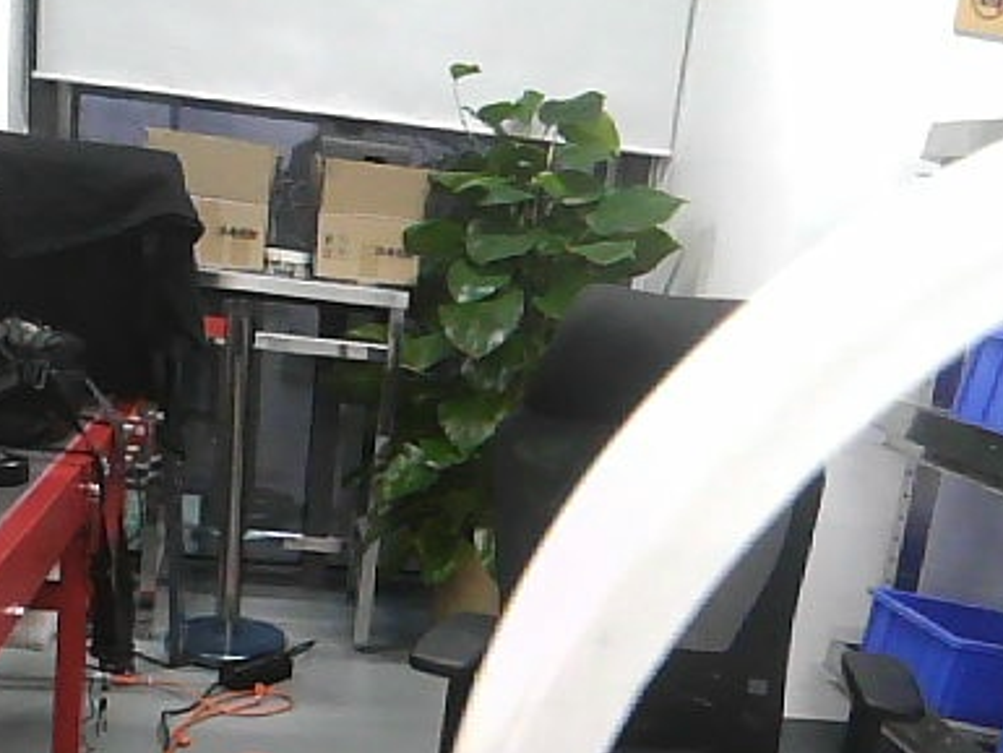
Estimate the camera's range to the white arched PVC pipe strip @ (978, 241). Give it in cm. 8.0 centimeters.
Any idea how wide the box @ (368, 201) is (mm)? 245 millimeters.
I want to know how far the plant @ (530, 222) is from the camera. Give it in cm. 358.7 centimeters.
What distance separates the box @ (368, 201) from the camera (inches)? 144.5 inches.
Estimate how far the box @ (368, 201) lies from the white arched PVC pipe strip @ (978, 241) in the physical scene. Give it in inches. 146.9 inches.
